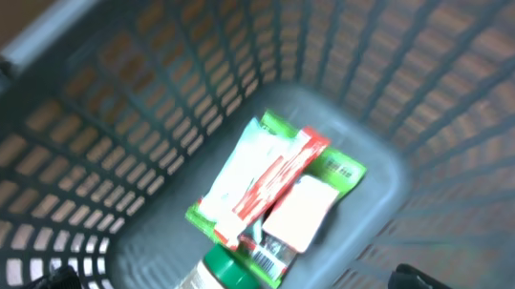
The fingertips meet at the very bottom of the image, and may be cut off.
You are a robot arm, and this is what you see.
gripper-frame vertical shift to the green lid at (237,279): Down: 16 centimeters.
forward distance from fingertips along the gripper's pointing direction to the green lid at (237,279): 16 centimeters.
